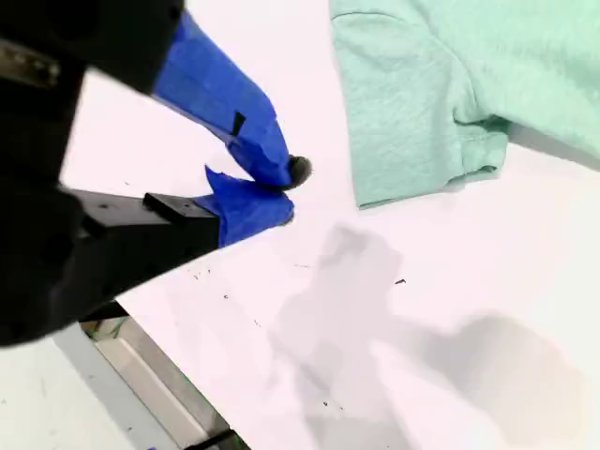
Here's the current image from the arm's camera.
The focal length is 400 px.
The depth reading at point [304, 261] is eight inches.
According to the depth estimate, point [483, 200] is six inches from the camera.
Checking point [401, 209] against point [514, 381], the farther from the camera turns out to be point [401, 209].
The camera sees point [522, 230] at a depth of six inches.
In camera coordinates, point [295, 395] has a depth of eight inches.
